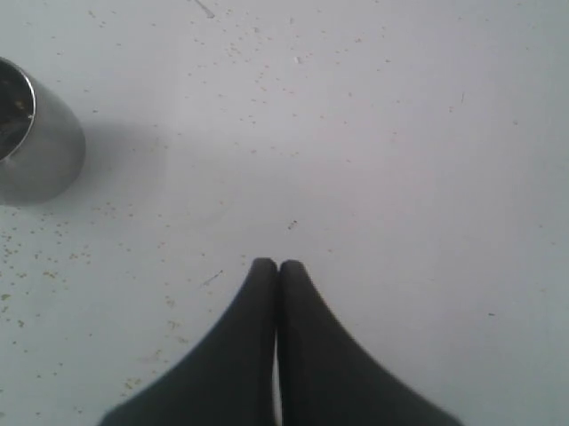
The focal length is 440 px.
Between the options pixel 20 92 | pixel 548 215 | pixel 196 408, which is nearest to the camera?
pixel 196 408

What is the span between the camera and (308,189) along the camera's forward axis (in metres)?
0.323

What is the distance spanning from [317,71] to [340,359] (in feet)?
1.005

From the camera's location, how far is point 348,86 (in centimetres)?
35.0

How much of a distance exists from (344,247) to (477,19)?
0.231m

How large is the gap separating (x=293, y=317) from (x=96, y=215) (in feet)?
0.846

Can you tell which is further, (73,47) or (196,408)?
(73,47)

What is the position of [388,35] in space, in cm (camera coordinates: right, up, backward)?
(8.7, 13.2, -36.5)

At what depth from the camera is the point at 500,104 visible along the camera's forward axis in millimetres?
351

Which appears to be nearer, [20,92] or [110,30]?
[20,92]

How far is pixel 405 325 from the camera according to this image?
0.297 meters

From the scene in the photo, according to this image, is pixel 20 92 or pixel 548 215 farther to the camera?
pixel 548 215

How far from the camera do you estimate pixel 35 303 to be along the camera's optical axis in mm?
290

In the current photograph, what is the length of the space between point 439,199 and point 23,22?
13.90 inches

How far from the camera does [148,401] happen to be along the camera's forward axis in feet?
0.210

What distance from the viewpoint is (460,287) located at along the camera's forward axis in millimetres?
306

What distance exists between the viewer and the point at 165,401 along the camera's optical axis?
6.4 cm

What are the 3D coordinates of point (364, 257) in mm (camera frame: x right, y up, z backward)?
(58, -44, -310)

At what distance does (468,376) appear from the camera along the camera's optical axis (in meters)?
0.290

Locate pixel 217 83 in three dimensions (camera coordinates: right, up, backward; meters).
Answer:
(-0.052, 0.088, -0.345)

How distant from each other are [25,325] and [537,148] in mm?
386

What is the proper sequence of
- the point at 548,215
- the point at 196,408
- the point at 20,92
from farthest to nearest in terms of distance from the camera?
the point at 548,215
the point at 20,92
the point at 196,408
